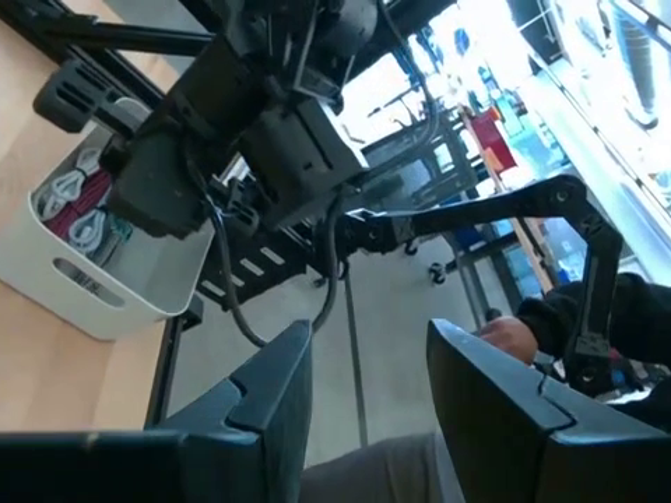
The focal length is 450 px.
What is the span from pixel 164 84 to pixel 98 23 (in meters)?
0.163

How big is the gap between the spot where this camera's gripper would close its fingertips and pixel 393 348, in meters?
3.077

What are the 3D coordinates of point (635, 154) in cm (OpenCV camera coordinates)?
(294.1, -95.2, 446.7)

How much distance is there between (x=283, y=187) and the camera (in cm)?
28.1

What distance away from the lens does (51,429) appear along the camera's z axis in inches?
12.31

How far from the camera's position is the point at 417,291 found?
3.929 m

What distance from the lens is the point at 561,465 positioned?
5.5cm

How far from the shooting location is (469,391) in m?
0.081

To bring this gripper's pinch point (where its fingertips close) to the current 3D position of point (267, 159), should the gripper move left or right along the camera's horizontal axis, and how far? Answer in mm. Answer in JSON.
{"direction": "left", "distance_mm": 50}

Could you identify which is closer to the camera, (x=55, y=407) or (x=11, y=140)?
(x=55, y=407)

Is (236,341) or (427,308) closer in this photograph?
(236,341)

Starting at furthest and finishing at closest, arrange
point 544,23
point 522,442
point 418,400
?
1. point 544,23
2. point 418,400
3. point 522,442

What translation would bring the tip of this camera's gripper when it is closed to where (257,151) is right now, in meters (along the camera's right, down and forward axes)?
(-0.057, -0.083, 0.174)

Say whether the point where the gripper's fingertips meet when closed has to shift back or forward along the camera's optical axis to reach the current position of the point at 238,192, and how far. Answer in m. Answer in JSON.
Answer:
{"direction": "forward", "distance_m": 0.268}

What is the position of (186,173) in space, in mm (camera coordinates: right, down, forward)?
(-102, -53, 310)

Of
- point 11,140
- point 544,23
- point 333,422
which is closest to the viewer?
point 11,140

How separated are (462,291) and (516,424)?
160.96 inches

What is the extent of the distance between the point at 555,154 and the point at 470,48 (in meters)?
1.364

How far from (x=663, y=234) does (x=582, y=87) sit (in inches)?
64.19

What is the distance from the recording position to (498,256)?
3.800 meters

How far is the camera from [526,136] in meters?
4.561

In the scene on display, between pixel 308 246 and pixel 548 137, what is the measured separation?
14.832ft

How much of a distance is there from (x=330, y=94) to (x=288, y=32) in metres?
0.054

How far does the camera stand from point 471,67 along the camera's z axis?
455.7cm

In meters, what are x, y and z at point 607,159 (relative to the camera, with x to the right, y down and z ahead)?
(2.724, -0.916, 4.563)

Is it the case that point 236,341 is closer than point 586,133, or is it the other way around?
point 236,341

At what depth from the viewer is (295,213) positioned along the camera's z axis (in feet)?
0.939
